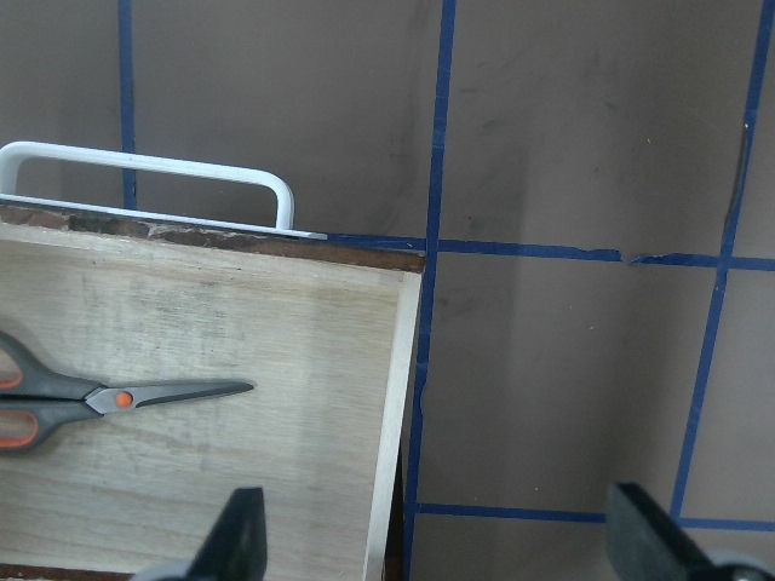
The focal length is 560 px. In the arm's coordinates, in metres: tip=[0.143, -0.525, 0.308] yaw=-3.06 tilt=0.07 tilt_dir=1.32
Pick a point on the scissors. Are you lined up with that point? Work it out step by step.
Scissors: at (41, 400)
Where the gripper would land: (413, 302)
Offset right in the image ≈ -0.228 m
Offset up in the image ≈ -0.031 m
Image right, in the arm's axes = (cos(yaw), sin(yaw)) = (cos(-3.06), sin(-3.06)) = (-0.997, -0.082)
Image up, in the arm's axes = (-sin(yaw), cos(yaw)) = (0.082, -0.997)
Move = offset right · image right + offset up · image up = -0.228 · (-0.997, -0.082) + (-0.031) · (0.082, -0.997) = (0.225, 0.050) m
Goal = tip + move = (0.143, -0.525) + (0.225, 0.050) = (0.368, -0.475) m
Distance to move = √(0.225² + 0.050²) = 0.230 m
Lined up (within 0.02 m)? 0.230 ≥ 0.02, so no
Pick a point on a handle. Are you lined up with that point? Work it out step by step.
Handle: at (17, 151)
Where the gripper would land: (413, 302)
Offset right in the image ≈ -0.211 m
Offset up in the image ≈ 0.114 m
Image right, in the arm's axes = (cos(yaw), sin(yaw)) = (cos(-3.06), sin(-3.06)) = (-0.997, -0.082)
Image up, in the arm's axes = (-sin(yaw), cos(yaw)) = (0.082, -0.997)
Move = offset right · image right + offset up · image up = -0.211 · (-0.997, -0.082) + 0.114 · (0.082, -0.997) = (0.220, -0.096) m
Goal = tip + move = (0.143, -0.525) + (0.220, -0.096) = (0.363, -0.621) m
Distance to move = √(0.220² + (-0.096)²) = 0.240 m
Lined up (within 0.02 m)? 0.240 ≥ 0.02, so no
